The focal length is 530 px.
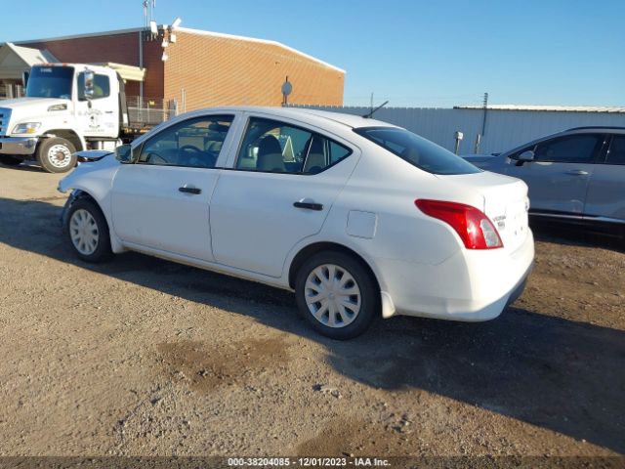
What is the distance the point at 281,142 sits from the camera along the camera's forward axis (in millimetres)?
4355

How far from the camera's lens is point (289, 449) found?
2715mm

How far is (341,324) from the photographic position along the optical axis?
3918 mm

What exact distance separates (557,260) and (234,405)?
4.93 m

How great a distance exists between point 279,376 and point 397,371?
0.80m

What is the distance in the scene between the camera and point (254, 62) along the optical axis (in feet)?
108

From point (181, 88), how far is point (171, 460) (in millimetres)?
28971

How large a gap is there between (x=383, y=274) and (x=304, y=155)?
3.74 ft

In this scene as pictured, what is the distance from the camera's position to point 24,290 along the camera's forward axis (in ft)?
15.5

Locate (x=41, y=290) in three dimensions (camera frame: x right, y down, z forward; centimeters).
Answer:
(-243, 50, 474)

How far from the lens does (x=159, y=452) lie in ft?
8.70

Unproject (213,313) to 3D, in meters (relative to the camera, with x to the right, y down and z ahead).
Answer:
(-0.82, 0.65, 4.38)

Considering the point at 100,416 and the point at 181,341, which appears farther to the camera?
the point at 181,341

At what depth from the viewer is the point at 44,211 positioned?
801 centimetres

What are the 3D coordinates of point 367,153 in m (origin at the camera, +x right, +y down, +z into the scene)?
(0.40, -0.59, 3.86)

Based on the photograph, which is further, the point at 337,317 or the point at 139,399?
the point at 337,317

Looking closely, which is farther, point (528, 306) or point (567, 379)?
point (528, 306)

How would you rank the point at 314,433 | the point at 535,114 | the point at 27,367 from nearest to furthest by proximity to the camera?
the point at 314,433 → the point at 27,367 → the point at 535,114

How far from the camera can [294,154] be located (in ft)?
13.8

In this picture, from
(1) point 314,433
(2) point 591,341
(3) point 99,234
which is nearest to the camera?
(1) point 314,433

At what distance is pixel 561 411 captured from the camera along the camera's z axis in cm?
314

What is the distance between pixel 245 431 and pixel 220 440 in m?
0.15

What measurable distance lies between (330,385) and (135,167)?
292 centimetres
